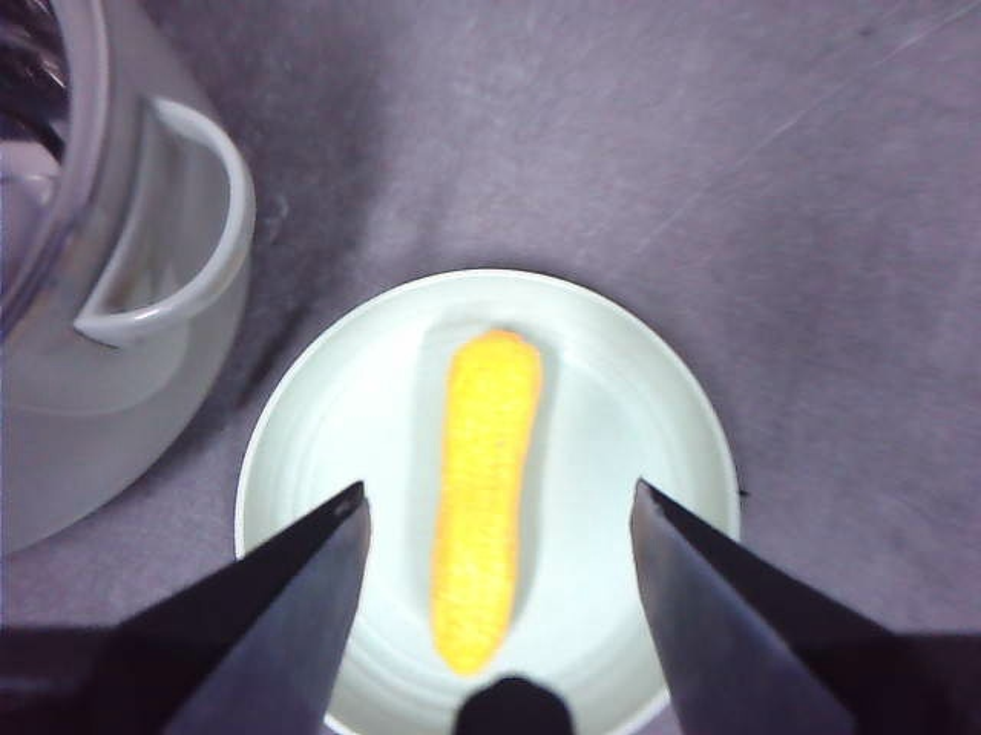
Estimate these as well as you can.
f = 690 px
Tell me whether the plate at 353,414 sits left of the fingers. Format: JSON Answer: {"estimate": true}
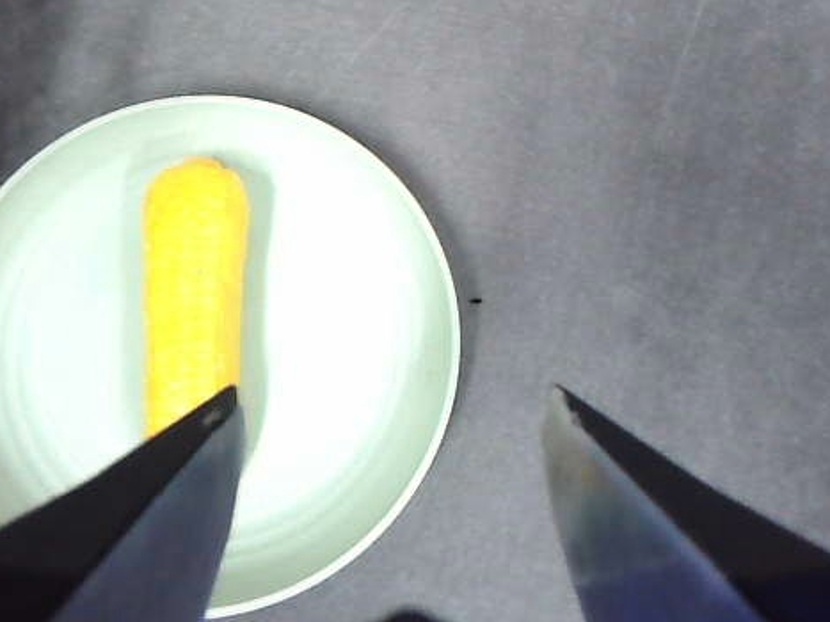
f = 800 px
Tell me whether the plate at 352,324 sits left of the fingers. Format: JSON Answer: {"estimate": true}
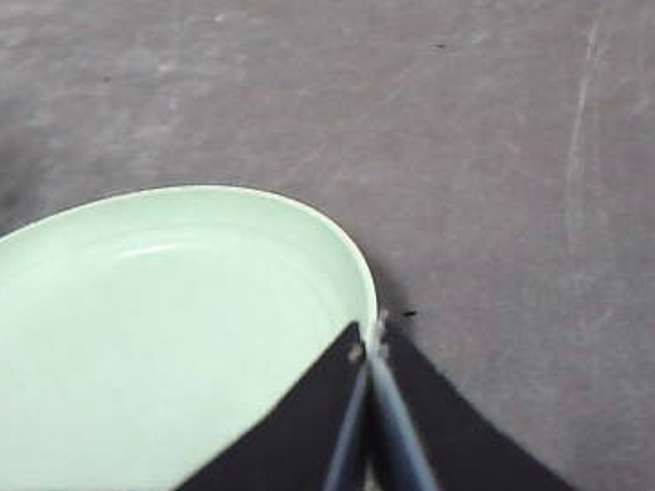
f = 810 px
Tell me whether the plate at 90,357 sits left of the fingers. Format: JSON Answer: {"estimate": true}
